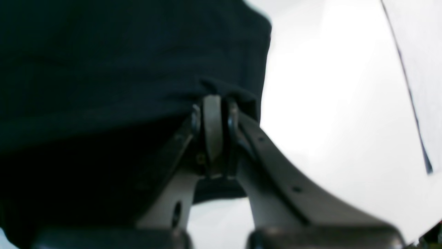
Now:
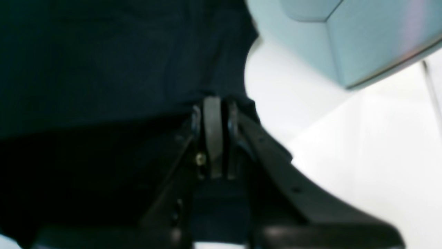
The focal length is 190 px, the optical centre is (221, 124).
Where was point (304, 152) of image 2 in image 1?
[277, 28]
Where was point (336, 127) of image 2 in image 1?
[303, 14]
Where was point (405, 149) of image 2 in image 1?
[358, 39]
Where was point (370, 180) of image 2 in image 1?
[330, 56]
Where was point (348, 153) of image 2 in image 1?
[313, 34]
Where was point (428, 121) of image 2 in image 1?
[375, 22]
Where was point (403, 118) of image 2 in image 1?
[355, 16]
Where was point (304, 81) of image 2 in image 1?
out of view
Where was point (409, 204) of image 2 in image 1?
[361, 78]
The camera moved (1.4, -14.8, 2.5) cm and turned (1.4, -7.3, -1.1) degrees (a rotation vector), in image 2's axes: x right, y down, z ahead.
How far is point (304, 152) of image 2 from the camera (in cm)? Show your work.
Match in image 1: (277, 28)
Lens distortion: small
Without the rotation = (277, 28) rotated by (-1.4, 7.3, 1.1) degrees = (306, 31)
Parallax in y = 31 - 152 = -121 px
Pixels from centre = 31 - 124 = -93 px
Depth = (focal length * move down - pixels from centre * move ahead) / parallax = (190 * (-14.8) - (-93) * 2.5) / (-121) = (-2812 - (-232.5)) / (-121) = -2579.5 / (-121) = 21.3 cm
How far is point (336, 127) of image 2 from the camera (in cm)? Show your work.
Match in image 1: (303, 14)
Lens distortion: small
Without the rotation = (303, 14) rotated by (-1.4, 7.3, 1.1) degrees = (334, 15)
Parallax in y = 15 - 127 = -112 px
Pixels from centre = 15 - 124 = -109 px
Depth = (focal length * move down - pixels from centre * move ahead) / parallax = (190 * (-14.8) - (-109) * 2.5) / (-112) = (-2812 - (-272.5)) / (-112) = -2539.5 / (-112) = 22.7 cm
